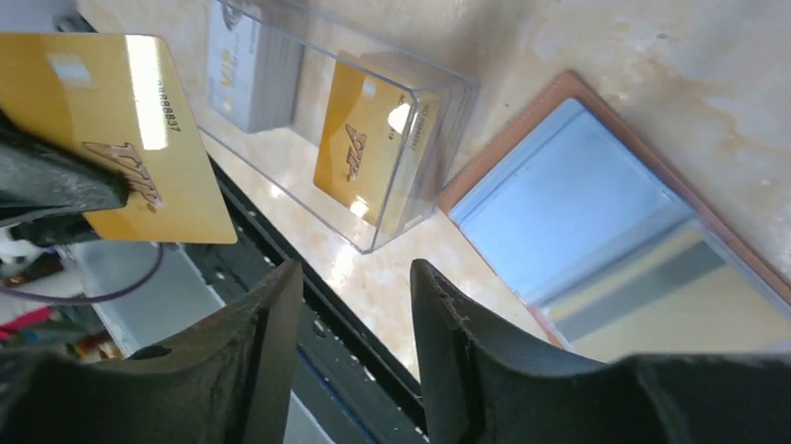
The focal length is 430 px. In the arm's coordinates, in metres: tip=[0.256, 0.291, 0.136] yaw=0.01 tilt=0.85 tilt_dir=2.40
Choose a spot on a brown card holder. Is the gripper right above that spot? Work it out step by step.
Brown card holder: pixel (565, 87)
Spot straight below the gripper: (494, 192)
Error right in the picture ≈ 0.028 m
Error up in the picture ≈ 0.056 m
Picture right, in the arm's axes = (cos(yaw), sin(yaw)) = (cos(0.01), sin(0.01)) = (1.000, 0.010)
Picture up, in the arm's axes = (-sin(yaw), cos(yaw)) = (-0.010, 1.000)
Move = error right × picture right + error up × picture up = 0.028 × (1.000, 0.010) + 0.056 × (-0.010, 1.000) = (0.027, 0.056) m
Target = tip + move = (0.256, 0.291) + (0.027, 0.056) = (0.283, 0.347) m
Length of the move = √(0.027² + 0.056²) = 0.062 m
Lined up (within 0.02 m)? 0.062 ≥ 0.02, so no
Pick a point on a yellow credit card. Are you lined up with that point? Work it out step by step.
Yellow credit card: pixel (83, 87)
Spot straight below the gripper: (494, 192)
Error right in the picture ≈ -0.047 m
Error up in the picture ≈ 0.060 m
Picture right, in the arm's axes = (cos(yaw), sin(yaw)) = (cos(0.01), sin(0.01)) = (1.000, 0.010)
Picture up, in the arm's axes = (-sin(yaw), cos(yaw)) = (-0.010, 1.000)
Move = error right × picture right + error up × picture up = -0.047 × (1.000, 0.010) + 0.060 × (-0.010, 1.000) = (-0.048, 0.060) m
Target = tip + move = (0.256, 0.291) + (-0.048, 0.060) = (0.208, 0.351) m
Length of the move = √((-0.048)² + 0.060²) = 0.077 m
Lined up (within 0.02 m)? 0.077 ≥ 0.02, so no
